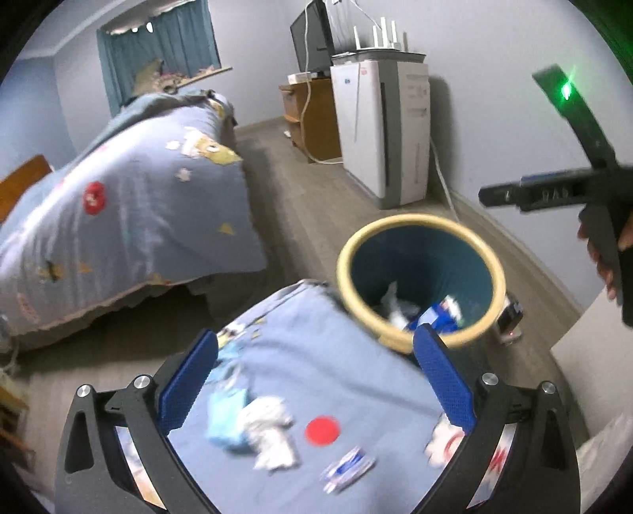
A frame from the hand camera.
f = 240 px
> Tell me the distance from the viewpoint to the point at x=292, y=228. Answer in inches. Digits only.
35.6
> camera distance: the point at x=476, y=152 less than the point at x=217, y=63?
Yes
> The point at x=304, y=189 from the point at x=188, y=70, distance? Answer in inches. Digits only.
100.6
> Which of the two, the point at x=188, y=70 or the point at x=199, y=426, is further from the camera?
point at x=188, y=70
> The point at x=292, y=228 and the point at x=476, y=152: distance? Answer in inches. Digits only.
28.5
